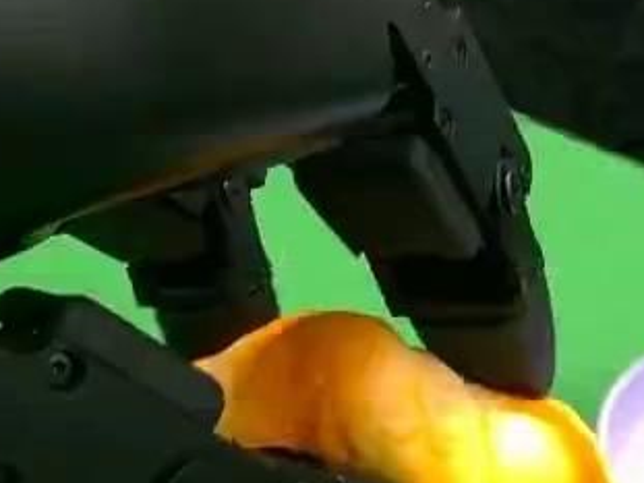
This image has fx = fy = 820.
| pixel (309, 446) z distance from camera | 13.7 cm |
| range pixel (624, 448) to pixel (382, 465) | 11.2 cm |
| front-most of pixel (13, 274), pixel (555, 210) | pixel (13, 274) |
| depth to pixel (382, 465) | 13.5 cm |
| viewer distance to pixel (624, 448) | 21.6 cm |
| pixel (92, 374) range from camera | 8.9 cm |
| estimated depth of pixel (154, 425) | 9.3 cm |
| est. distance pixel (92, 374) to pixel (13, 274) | 20.8 cm |
